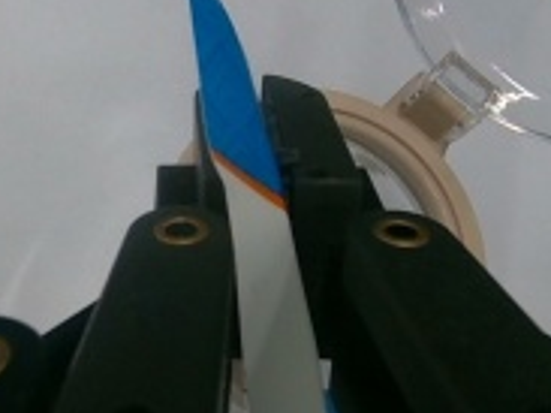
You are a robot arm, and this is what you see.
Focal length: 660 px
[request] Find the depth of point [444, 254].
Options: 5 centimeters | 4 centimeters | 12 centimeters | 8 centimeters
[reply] 8 centimeters
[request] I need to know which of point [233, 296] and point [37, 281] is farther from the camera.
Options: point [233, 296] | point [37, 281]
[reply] point [37, 281]
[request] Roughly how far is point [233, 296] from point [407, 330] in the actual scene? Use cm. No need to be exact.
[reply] 2 centimeters
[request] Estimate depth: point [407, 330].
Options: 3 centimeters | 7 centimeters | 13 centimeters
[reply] 7 centimeters
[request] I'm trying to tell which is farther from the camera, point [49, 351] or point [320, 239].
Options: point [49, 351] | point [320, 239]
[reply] point [320, 239]
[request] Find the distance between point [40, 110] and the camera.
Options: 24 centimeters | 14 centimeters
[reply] 24 centimeters
